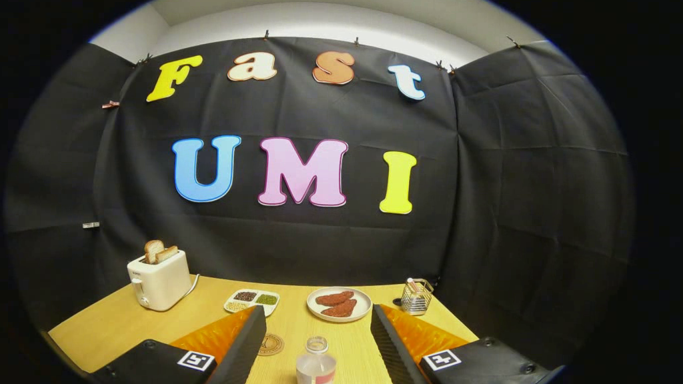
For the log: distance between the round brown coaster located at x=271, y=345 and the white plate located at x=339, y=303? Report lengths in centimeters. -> approximately 27.9 centimeters
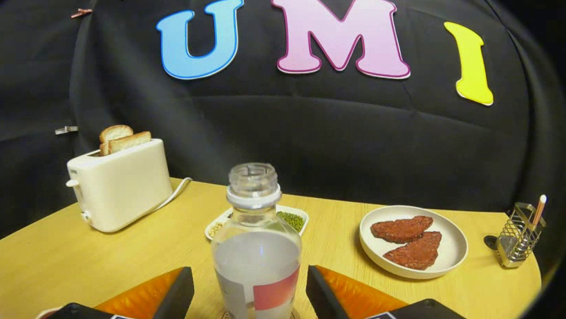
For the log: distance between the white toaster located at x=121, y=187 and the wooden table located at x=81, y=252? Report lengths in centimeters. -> approximately 16.8 centimeters
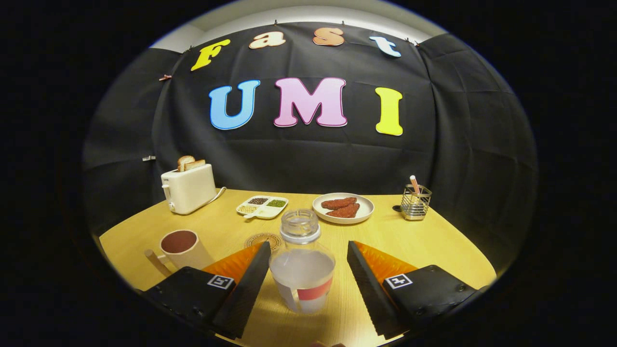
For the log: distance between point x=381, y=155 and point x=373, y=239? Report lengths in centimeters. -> approximately 52.9 centimeters
